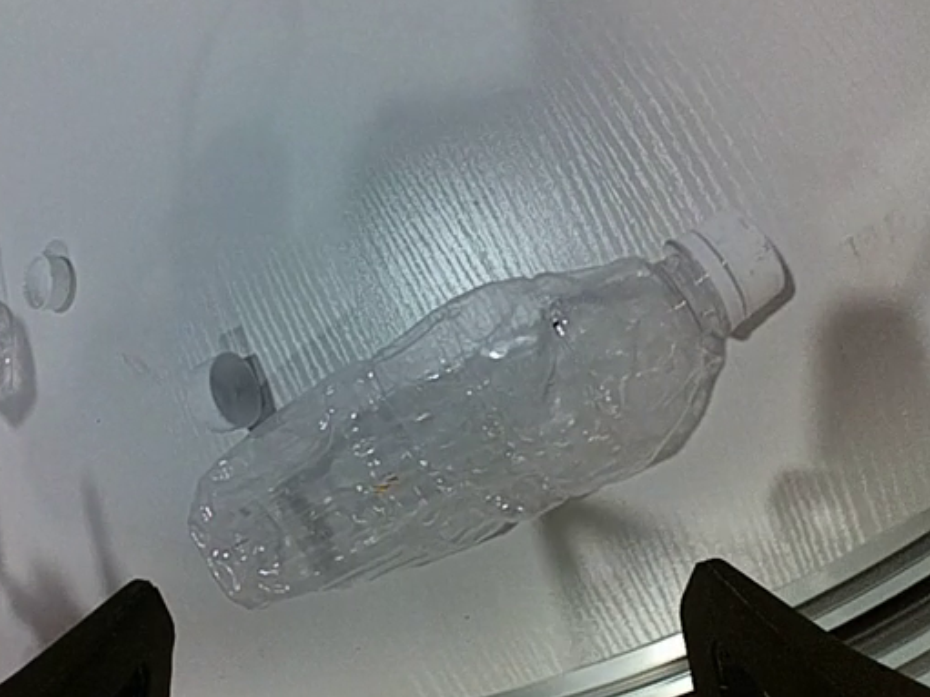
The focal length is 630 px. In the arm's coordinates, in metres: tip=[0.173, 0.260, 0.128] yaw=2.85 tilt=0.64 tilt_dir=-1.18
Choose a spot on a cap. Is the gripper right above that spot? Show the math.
Cap: at (50, 277)
Where the gripper would land: (555, 450)
Gap right in the image ≈ -0.278 m
Gap up in the image ≈ 0.066 m
Image right, in the arm's axes = (cos(yaw), sin(yaw)) = (cos(2.85), sin(2.85)) = (-0.958, 0.287)
Image up, in the arm's axes = (-sin(yaw), cos(yaw)) = (-0.287, -0.958)
Move = gap right · image right + gap up · image up = -0.278 · (-0.958, 0.287) + 0.066 · (-0.287, -0.958) = (0.247, -0.143) m
New position = tip + move = (0.173, 0.260) + (0.247, -0.143) = (0.420, 0.117) m
Distance to move = √(0.247² + (-0.143)²) = 0.285 m
Lined up (within 0.02 m)? 0.285 ≥ 0.02, so no
